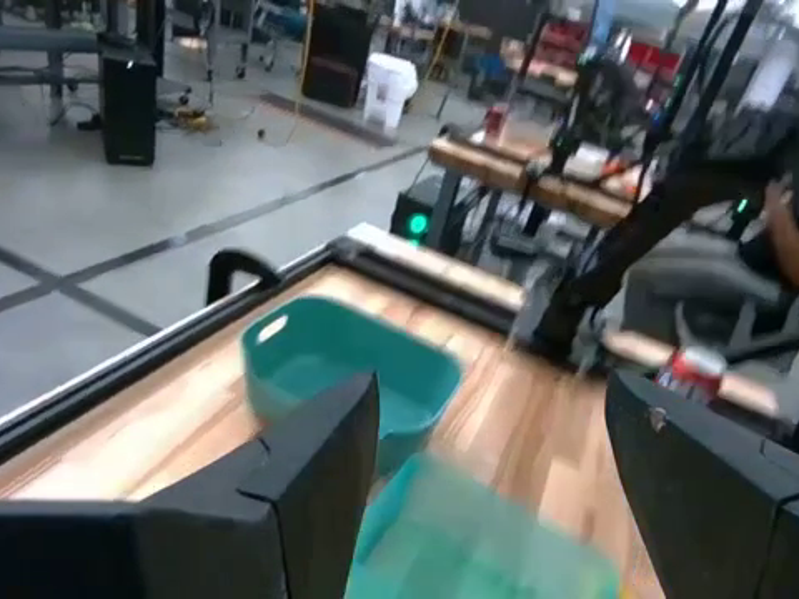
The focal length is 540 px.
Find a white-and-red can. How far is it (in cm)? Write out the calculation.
Location: (691, 373)
Opposite edges: (670, 360), (719, 383)
Size in the image = sqrt((719 - 670)**2 + (383 - 360)**2) = 54 px
Real size ~ 5.9 cm
Distance = focal length * real size / size in the image = 540 * 5.9 / 54 = 59.0 cm
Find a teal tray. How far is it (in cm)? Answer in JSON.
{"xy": [315, 343], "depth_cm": 62.0}
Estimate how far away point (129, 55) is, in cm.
295.5
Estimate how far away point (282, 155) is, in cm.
399.7
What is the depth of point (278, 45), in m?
5.822
